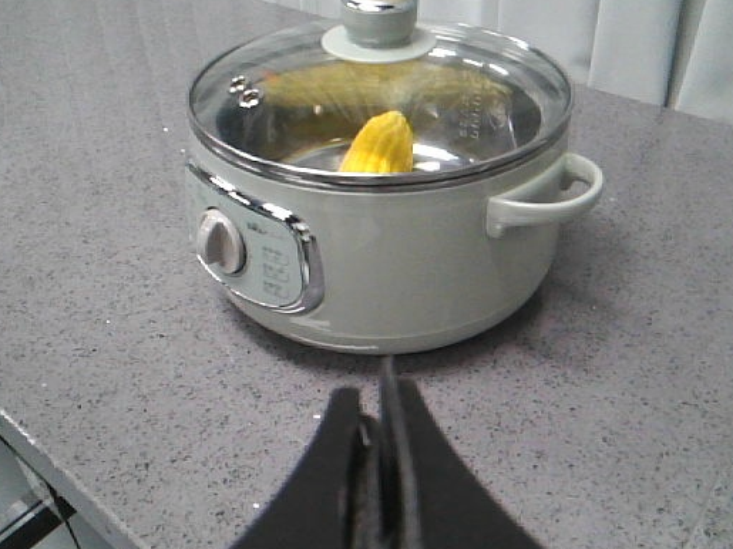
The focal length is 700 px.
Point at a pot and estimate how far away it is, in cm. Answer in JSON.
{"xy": [410, 262], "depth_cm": 37.3}
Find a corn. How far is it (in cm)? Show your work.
Pixel: (382, 148)
Edge pixels: (353, 142), (412, 142)
Span in the image = 412 − 353 = 59 px
Actual span ≈ 4.0 cm
Depth = focal length × actual span / span in the image = 700 × 4.0 / 59 = 47.5 cm
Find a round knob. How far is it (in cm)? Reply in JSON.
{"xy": [219, 242], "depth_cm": 40.4}
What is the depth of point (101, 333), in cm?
46.6
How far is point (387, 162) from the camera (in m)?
0.462
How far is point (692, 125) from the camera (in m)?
0.689
